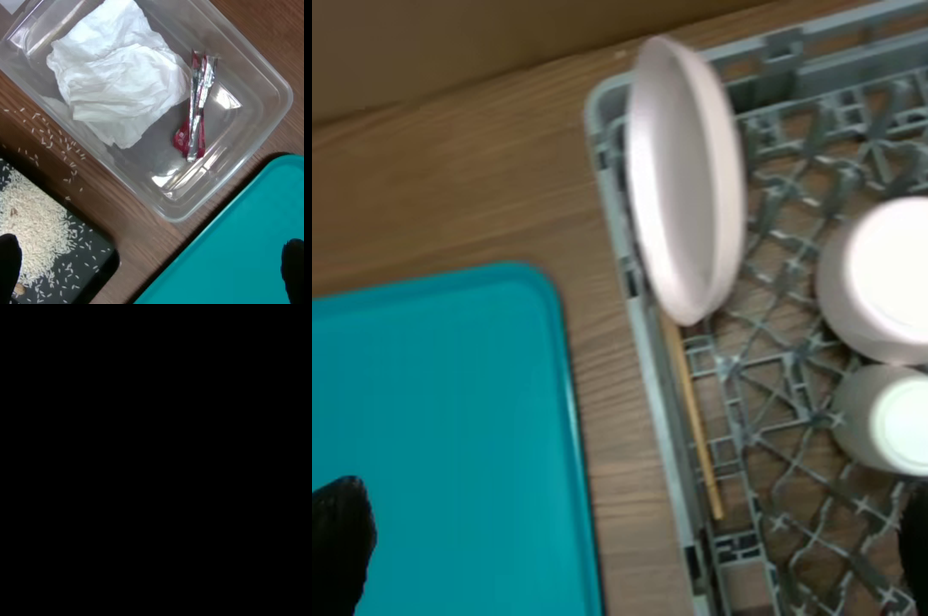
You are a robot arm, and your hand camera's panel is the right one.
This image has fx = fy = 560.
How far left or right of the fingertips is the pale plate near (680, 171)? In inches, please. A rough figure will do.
1 to the right
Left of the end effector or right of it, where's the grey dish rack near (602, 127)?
left
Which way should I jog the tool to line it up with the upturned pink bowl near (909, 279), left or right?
right
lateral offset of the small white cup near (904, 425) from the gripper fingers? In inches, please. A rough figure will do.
6 to the right
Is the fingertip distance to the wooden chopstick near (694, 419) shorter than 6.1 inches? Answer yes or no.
No.
